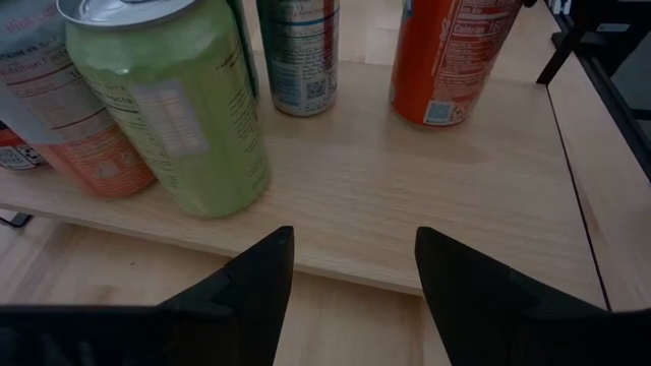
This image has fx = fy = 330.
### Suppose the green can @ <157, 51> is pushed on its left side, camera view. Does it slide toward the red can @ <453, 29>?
yes

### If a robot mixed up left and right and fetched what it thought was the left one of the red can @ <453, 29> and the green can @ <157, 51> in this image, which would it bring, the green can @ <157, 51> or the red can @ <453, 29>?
the red can

